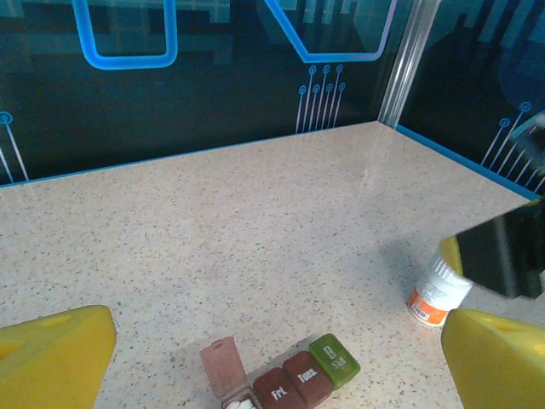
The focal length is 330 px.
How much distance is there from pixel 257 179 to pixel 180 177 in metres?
0.122

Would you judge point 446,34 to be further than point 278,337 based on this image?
Yes

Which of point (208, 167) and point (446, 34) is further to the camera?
point (446, 34)

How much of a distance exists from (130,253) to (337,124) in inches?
22.82

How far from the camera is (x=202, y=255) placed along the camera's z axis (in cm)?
39.5

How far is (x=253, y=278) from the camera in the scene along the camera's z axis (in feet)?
1.226

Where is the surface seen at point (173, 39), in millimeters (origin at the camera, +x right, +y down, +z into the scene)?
(-152, -252, 504)

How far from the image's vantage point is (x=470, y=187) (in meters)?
0.602

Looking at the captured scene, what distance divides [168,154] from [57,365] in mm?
568

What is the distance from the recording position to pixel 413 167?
2.113 ft

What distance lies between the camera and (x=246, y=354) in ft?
0.984

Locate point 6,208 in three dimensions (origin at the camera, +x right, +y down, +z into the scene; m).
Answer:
(-0.343, 0.006, 0.422)

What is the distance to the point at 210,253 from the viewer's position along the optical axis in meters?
0.397

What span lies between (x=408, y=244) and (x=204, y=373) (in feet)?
1.022

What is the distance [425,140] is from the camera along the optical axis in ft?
2.577

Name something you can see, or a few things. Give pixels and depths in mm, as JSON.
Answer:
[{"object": "small white bottle", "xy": [436, 294], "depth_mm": 323}, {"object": "containers", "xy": [294, 379], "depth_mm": 263}, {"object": "bench", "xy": [255, 221], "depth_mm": 455}]

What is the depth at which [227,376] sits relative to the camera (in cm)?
25.1

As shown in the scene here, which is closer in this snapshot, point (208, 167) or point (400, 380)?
point (400, 380)
